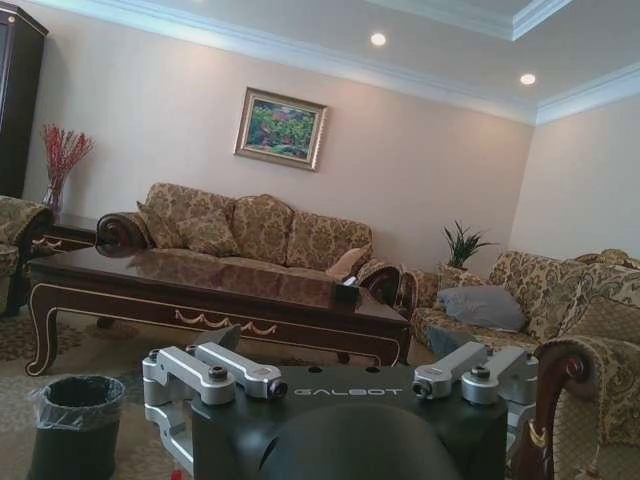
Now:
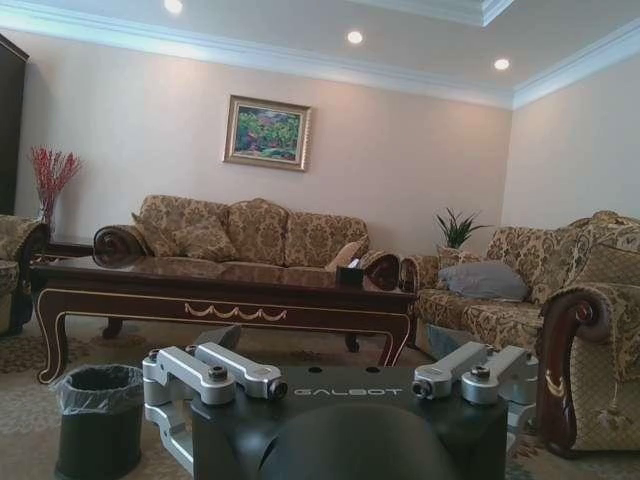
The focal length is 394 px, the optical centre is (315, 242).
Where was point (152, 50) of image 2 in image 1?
[172, 35]
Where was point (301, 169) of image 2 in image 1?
[311, 168]
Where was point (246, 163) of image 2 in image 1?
[257, 157]
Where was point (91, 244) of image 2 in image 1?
[94, 230]
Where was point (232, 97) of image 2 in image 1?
[248, 89]
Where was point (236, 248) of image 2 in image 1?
[238, 244]
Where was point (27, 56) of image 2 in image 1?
[46, 31]
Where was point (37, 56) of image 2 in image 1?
[57, 32]
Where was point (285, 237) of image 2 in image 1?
[289, 236]
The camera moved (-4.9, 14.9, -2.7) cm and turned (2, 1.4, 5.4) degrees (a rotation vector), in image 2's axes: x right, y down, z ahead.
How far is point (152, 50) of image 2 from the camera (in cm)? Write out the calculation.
In image 1: (172, 35)
Lens distortion: small
Without the rotation = (172, 35) rotated by (-2, -1.4, -5.4) degrees = (145, 65)
Parallax in y = 65 − 50 = 15 px
Pixels from centre = 65 − 242 = -177 px
Depth = (focal length × move down − pixels from centre × move ahead) ÷ parallax = (394 × 14.9 − (-177) × (-2.7)) ÷ 15 = (5870.6 − 477.9) ÷ 15 = 5392.7 ÷ 15 = 359.5 cm
